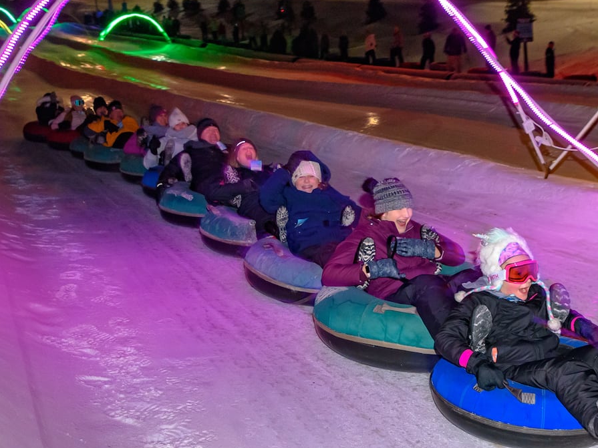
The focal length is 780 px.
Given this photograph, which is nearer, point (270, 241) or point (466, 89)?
point (270, 241)

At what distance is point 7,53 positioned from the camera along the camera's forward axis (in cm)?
655

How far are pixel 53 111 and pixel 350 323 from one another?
479 inches

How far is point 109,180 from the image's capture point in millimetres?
11995

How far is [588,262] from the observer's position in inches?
265

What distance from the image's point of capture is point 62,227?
9538mm

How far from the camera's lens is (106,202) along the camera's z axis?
10677 millimetres

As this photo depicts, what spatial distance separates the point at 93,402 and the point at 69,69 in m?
27.9

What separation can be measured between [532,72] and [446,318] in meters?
18.4

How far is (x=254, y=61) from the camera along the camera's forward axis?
32037mm

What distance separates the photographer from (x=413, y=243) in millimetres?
5008

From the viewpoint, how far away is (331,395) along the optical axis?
4.80 metres

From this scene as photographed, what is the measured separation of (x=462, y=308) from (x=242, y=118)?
1232 cm

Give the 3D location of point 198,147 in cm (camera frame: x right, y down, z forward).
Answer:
(-118, -90, 933)

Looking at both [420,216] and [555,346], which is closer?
[555,346]

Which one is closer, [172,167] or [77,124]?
[172,167]

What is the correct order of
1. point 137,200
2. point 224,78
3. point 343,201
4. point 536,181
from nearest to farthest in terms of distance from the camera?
1. point 343,201
2. point 536,181
3. point 137,200
4. point 224,78

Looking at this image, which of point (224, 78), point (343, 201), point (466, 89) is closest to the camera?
point (343, 201)

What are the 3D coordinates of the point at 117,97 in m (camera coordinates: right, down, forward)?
(-5.71, -3.99, 24.96)

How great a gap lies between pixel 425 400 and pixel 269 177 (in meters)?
3.22

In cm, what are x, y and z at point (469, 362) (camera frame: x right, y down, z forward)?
(88, 72, 397)

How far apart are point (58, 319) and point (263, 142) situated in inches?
337

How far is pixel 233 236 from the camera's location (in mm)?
7648
